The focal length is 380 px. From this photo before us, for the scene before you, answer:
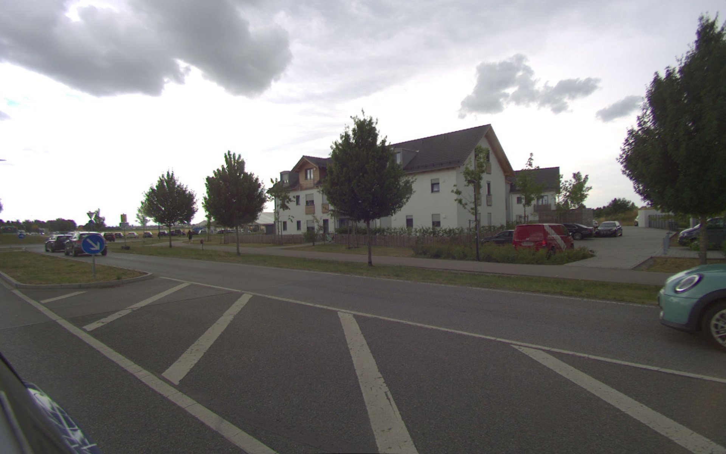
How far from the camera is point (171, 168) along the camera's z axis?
1364 inches

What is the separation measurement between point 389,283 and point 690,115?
828 centimetres

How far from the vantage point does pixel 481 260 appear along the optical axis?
20134 millimetres

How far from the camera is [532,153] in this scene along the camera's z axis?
30.5 meters

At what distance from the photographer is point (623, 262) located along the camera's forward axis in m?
17.8

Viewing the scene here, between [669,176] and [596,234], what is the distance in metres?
30.4

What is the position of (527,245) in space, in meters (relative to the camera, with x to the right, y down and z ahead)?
(9.04, 1.02, 20.02)

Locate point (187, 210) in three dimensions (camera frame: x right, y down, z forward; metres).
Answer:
(-15.27, -1.37, 33.96)

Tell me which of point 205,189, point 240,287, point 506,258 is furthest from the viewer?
point 205,189

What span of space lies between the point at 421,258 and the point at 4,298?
57.8ft

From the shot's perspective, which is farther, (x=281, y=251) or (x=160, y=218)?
(x=160, y=218)

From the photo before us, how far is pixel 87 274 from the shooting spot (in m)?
13.0

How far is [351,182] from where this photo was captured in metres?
16.9

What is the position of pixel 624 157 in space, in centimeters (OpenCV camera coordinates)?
(797, -196, 1125)

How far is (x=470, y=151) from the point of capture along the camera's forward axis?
101 ft

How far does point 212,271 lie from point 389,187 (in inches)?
310

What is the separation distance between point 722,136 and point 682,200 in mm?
1677

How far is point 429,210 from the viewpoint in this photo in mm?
31971

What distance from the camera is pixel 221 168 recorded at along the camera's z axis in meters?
25.3

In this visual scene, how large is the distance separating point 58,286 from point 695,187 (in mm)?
16853

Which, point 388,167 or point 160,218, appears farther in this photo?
point 160,218

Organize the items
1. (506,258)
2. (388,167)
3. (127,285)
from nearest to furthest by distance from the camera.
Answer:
1. (127,285)
2. (388,167)
3. (506,258)

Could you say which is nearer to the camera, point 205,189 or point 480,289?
point 480,289
